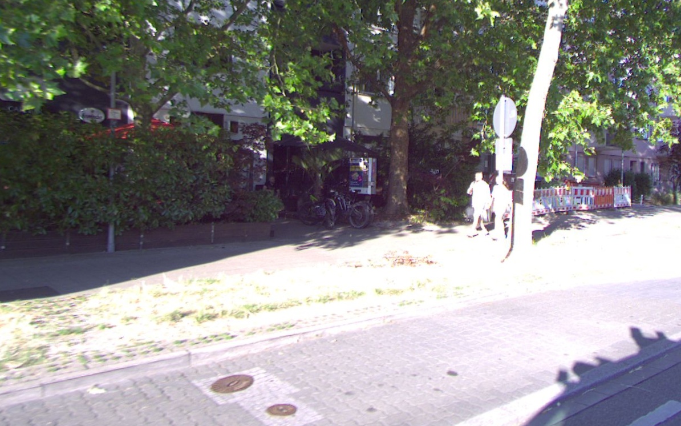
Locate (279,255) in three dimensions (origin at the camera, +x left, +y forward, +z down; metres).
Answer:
(1.12, 10.51, 0.74)

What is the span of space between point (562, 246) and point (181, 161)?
23.8 ft

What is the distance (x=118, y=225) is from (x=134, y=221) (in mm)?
293

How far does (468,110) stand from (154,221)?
30.7 feet

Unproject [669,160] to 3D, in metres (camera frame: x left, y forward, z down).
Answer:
(-22.89, 38.72, -3.49)

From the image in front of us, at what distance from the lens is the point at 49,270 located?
28.4 feet

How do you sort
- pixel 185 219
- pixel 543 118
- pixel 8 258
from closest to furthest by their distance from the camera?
pixel 8 258
pixel 185 219
pixel 543 118

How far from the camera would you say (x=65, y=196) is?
9.57 metres

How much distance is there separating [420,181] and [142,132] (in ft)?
30.2

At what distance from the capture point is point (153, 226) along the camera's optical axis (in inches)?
431

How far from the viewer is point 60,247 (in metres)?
10.1

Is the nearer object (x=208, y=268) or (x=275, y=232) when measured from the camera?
(x=208, y=268)

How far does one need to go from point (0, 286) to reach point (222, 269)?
2.92m

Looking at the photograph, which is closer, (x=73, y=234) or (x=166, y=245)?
(x=73, y=234)

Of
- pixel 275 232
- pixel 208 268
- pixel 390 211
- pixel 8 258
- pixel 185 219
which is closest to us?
pixel 208 268

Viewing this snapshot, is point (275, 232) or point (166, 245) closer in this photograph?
point (166, 245)

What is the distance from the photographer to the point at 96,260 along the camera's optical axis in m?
9.52

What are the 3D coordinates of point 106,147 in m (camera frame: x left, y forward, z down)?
(4.09, 9.94, -1.11)

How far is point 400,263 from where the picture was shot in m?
8.97

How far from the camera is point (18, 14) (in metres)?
5.57

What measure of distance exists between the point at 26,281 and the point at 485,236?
10.0 meters

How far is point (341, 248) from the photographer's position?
11.8 metres

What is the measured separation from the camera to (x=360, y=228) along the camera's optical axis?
15.6 metres
